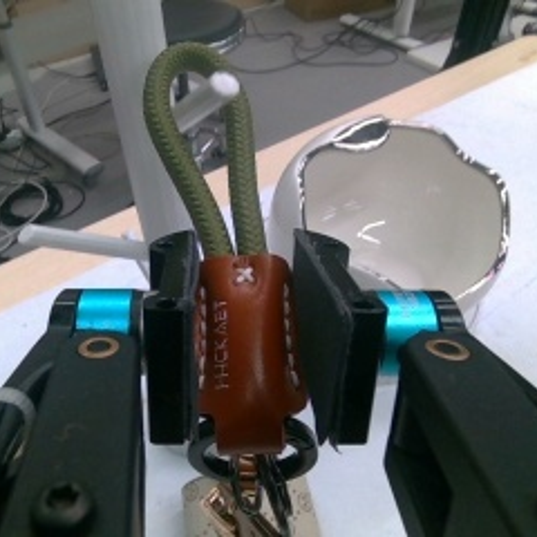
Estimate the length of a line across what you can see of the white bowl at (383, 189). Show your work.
True size ≈ 13.0 cm
Edge pixels: (281, 181), (506, 231)
Apparent size = √((506 - 281)² + (231 - 181)²) = 230 px
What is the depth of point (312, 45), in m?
2.32
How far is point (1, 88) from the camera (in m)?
2.08
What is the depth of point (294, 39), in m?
2.40
